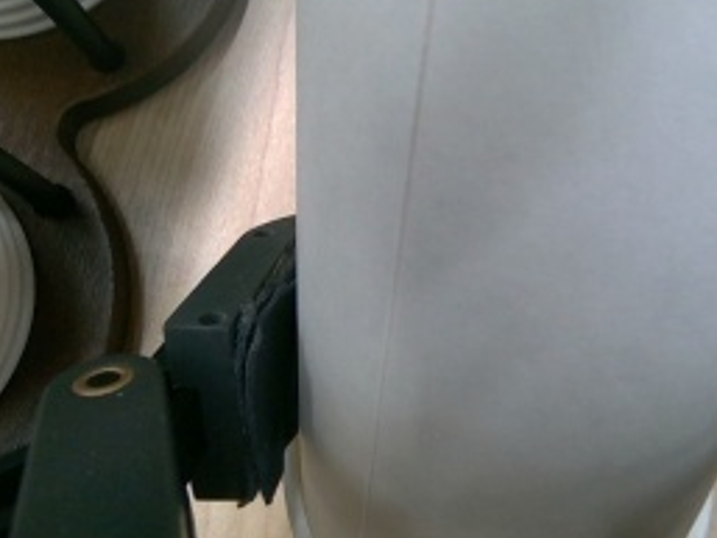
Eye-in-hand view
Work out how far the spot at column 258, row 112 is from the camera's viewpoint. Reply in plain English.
Depth: 6.5 inches.
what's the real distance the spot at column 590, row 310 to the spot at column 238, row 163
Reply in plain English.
~5.2 inches
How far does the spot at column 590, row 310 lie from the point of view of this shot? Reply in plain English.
1.7 inches from the camera.
